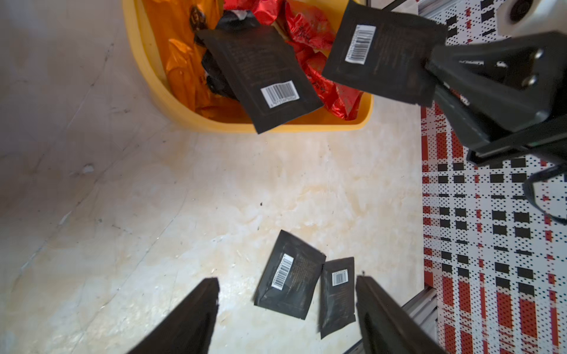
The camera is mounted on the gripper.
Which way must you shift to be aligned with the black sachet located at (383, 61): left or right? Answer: right
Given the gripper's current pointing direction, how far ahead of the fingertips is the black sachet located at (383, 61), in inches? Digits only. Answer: 5.1
